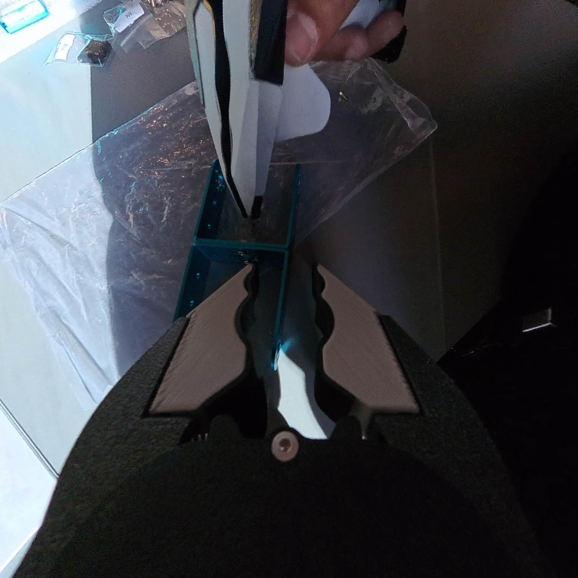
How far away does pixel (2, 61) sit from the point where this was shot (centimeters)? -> 22.9 cm from the camera.
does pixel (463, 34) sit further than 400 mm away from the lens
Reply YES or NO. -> NO.
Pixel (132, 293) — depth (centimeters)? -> Around 15.9 cm.
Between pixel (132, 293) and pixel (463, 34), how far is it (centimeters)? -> Approximately 33.4 cm.
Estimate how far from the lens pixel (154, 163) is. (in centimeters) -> It's 18.7 cm away.
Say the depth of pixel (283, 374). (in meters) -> I'd estimate 0.140 m.
